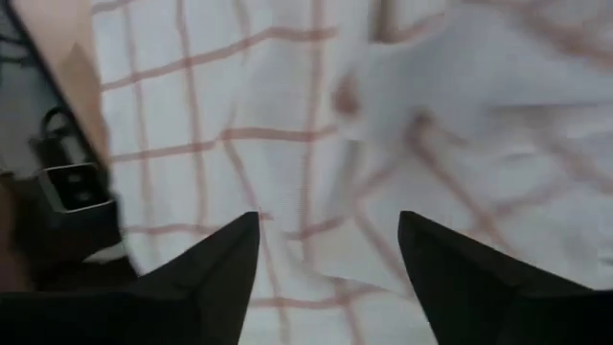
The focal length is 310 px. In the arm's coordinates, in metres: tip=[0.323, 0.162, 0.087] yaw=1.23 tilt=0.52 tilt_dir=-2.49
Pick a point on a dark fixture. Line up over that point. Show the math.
Dark fixture: pixel (72, 187)
Where the gripper would land: (387, 192)
Offset right in the image ≈ -0.264 m
Offset up in the image ≈ -0.007 m
Image right, in the arm's axes = (cos(yaw), sin(yaw)) = (cos(1.23), sin(1.23)) = (0.334, 0.942)
Image up, in the arm's axes = (-sin(yaw), cos(yaw)) = (-0.942, 0.334)
Move = offset right × image right + offset up × image up = -0.264 × (0.334, 0.942) + (-0.007) × (-0.942, 0.334) = (-0.082, -0.251) m
Goal = tip + move = (0.323, 0.162) + (-0.082, -0.251) = (0.241, -0.089) m
Length of the move = √((-0.082)² + (-0.251)²) = 0.264 m
Lined up to begin with (within 0.02 m)? 0.264 ≥ 0.02, so no
